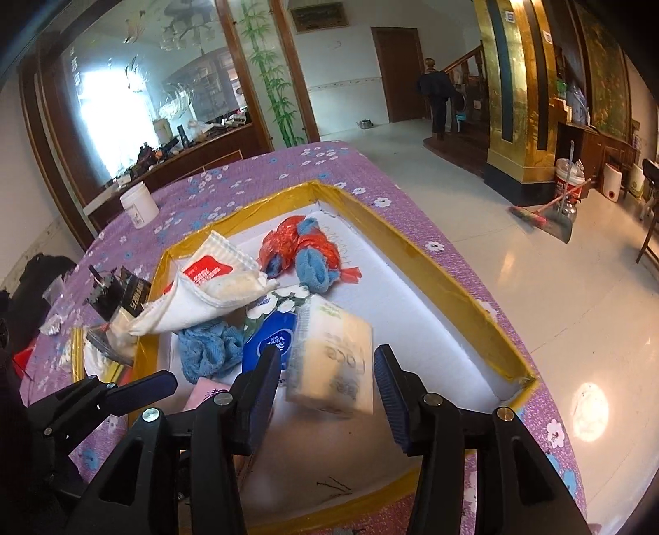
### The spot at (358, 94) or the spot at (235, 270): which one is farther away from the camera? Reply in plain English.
Farther: the spot at (358, 94)

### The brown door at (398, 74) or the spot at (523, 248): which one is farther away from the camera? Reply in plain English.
Farther: the brown door at (398, 74)

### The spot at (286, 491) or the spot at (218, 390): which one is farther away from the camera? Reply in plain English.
Farther: the spot at (218, 390)

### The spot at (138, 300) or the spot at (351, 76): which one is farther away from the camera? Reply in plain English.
Farther: the spot at (351, 76)

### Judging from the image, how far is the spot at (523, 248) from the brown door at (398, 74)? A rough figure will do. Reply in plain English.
Estimated: 4204 mm.

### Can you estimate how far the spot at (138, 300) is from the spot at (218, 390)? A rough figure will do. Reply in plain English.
Just about 144 mm.

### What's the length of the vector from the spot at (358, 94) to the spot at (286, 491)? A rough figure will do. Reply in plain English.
Looks like 4920 mm.

